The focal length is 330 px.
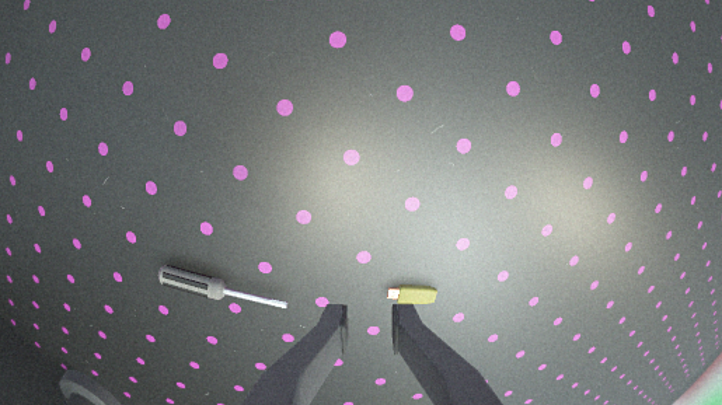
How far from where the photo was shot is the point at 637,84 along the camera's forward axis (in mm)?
164

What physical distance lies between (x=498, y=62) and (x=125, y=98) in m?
0.217

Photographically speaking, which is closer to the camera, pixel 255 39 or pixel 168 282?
pixel 255 39

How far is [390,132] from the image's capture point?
0.572 feet

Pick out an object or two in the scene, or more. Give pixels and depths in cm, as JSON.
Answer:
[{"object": "plug", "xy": [412, 293], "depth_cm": 20.8}, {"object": "screwdriver", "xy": [206, 286], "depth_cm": 19.1}]

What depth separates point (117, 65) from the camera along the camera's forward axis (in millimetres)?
149

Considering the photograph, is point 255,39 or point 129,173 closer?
point 255,39

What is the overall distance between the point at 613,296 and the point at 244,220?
314mm

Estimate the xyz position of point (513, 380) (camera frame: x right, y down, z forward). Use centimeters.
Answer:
(14.8, 17.3, 26.6)

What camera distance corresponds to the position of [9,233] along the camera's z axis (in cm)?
18.4

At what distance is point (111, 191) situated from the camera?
0.178 meters

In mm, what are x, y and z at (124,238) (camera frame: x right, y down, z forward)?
(-167, 25, 191)

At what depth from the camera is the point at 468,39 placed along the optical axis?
0.156 meters

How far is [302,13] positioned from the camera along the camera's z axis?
0.487 feet

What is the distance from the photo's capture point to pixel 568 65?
161 millimetres

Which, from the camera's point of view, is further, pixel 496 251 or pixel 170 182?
pixel 496 251

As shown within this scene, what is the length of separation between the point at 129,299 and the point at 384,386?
223 millimetres

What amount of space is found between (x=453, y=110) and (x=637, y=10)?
16.4cm
